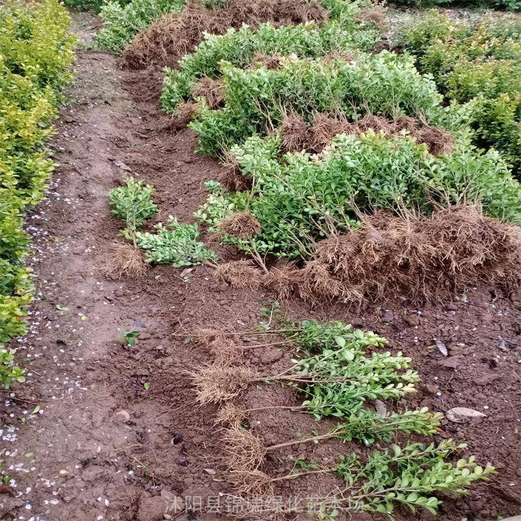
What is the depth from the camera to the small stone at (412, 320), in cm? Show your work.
Edge pixels: (403, 320), (419, 320)
True span across the line of sight ≈ 12.3 cm
Span in pixels = 419 − 403 = 16 px
Focal length ≈ 450 px
Distance = focal length × true span ÷ span in pixels = 450 × 12.3 ÷ 16 = 345.9 cm
